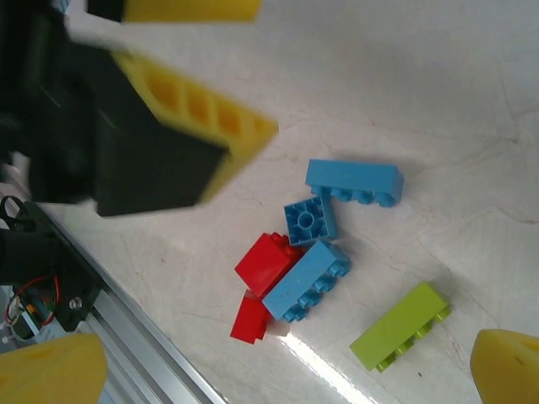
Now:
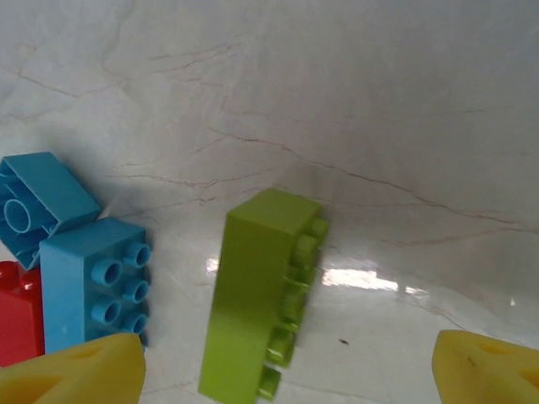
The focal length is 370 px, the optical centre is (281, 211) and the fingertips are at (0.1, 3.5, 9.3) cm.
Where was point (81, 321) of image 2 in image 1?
[310, 283]
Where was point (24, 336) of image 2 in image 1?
[272, 272]
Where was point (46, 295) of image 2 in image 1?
[302, 262]
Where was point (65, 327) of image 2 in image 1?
[299, 280]
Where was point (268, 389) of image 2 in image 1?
[383, 366]
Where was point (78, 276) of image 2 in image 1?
[327, 264]
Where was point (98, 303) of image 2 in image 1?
[321, 280]
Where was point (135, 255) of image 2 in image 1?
[345, 270]
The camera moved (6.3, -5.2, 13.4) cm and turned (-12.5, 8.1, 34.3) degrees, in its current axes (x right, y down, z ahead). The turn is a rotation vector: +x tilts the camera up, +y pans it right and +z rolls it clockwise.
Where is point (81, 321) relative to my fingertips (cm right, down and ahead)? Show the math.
Match in image 1: (310, 283)
Lens distortion: small
With the camera's turn undone = (310, 283) rotated by (12.5, -8.1, -34.3) degrees = (272, 193)
Shift in x = 272 - 81 = 191 px
Pixels from centre = 272 - 281 = -9 px
Depth = (focal length * move right - pixels from centre * move ahead) / shift = (370 * 6.3 - (-9) * 13.4) / 191 = (2331 - (-120.6)) / 191 = 2451.6 / 191 = 12.8 cm
Right of the camera = (x - centre x) * depth / focal length = (81 - 281) * 12.8 / 370 = -6.9 cm
Down from the camera = (y - centre y) * depth / focal length = (321 - 211) * 12.8 / 370 = 3.8 cm
Offset = (right, down, depth) - fingertips = (-6.9, 3.8, 12.8) - (0.1, 3.5, 9.3) = (-7.0, 0.3, 3.5) cm
Between the fingers? no
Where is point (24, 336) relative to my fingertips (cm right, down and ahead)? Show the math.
Match in image 1: (272, 272)
Lens distortion: small
With the camera's turn undone = (272, 272) rotated by (12.5, -8.1, -34.3) degrees = (235, 205)
Shift in x = 235 - 24 = 211 px
Pixels from centre = 235 - 281 = -46 px
Depth = (focal length * move right - pixels from centre * move ahead) / shift = (370 * 6.3 - (-46) * 13.4) / 211 = (2331 - (-616.4)) / 211 = 2947.4 / 211 = 14.0 cm
Right of the camera = (x - centre x) * depth / focal length = (24 - 281) * 14.0 / 370 = -9.7 cm
Down from the camera = (y - centre y) * depth / focal length = (336 - 211) * 14.0 / 370 = 4.7 cm
Offset = (right, down, depth) - fingertips = (-9.7, 4.7, 14.0) - (0.1, 3.5, 9.3) = (-9.8, 1.2, 4.7) cm
Between the fingers? no
